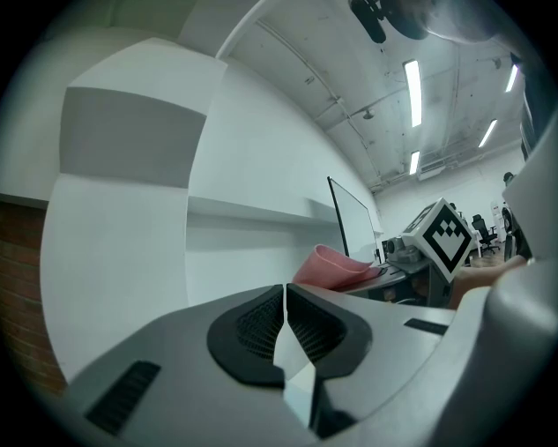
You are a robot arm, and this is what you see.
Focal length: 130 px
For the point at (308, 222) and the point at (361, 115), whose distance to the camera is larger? The point at (361, 115).
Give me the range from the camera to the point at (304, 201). 76.7 centimeters.
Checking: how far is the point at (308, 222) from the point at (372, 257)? 80.1 centimeters.
